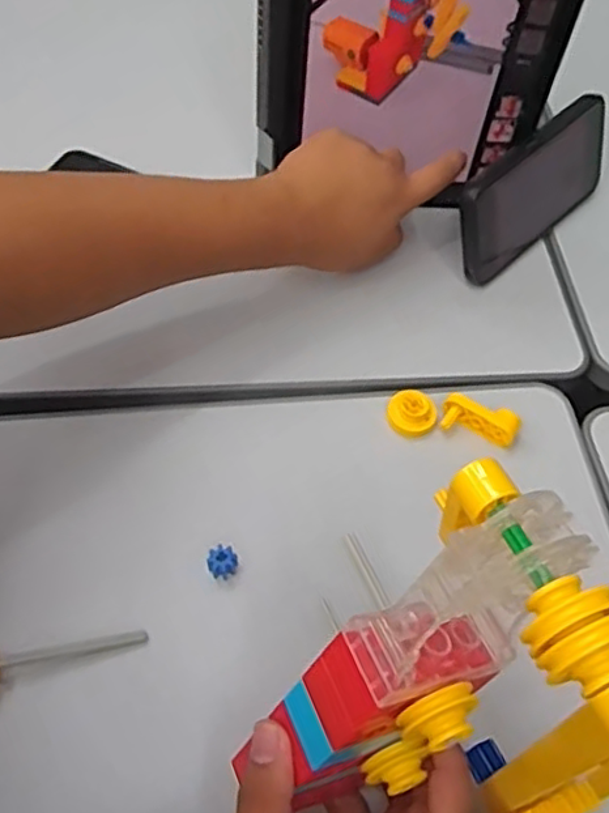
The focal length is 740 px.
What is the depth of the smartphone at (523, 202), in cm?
57.2
